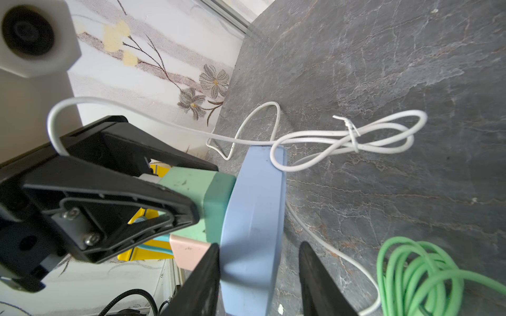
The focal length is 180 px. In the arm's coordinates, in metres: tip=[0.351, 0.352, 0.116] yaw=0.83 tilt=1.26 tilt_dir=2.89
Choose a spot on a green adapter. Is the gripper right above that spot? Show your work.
Green adapter: pixel (196, 183)
Spot straight below the gripper: (360, 260)
Error right in the image ≈ -0.009 m
Error up in the image ≈ 0.032 m
Image right, in the arm's axes = (cos(yaw), sin(yaw)) = (cos(0.83), sin(0.83)) = (0.675, 0.738)
Image up, in the arm's axes = (-sin(yaw), cos(yaw)) = (-0.738, 0.675)
Move = error right × image right + error up × image up = -0.009 × (0.675, 0.738) + 0.032 × (-0.738, 0.675) = (-0.030, 0.015) m
Target = tip + move = (0.351, 0.352) + (-0.030, 0.015) = (0.321, 0.367) m
Length of the move = √((-0.030)² + 0.015²) = 0.034 m
Lined up (within 0.02 m)? 0.034 ≥ 0.02, so no
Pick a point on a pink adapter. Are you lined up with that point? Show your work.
Pink adapter: pixel (189, 252)
Spot straight below the gripper: (360, 260)
Error right in the image ≈ -0.037 m
Error up in the image ≈ 0.002 m
Image right, in the arm's axes = (cos(yaw), sin(yaw)) = (cos(0.83), sin(0.83)) = (0.675, 0.738)
Image up, in the arm's axes = (-sin(yaw), cos(yaw)) = (-0.738, 0.675)
Move = error right × image right + error up × image up = -0.037 × (0.675, 0.738) + 0.002 × (-0.738, 0.675) = (-0.026, -0.026) m
Target = tip + move = (0.351, 0.352) + (-0.026, -0.026) = (0.325, 0.326) m
Length of the move = √((-0.026)² + (-0.026)²) = 0.037 m
Lined up (within 0.02 m)? 0.037 ≥ 0.02, so no
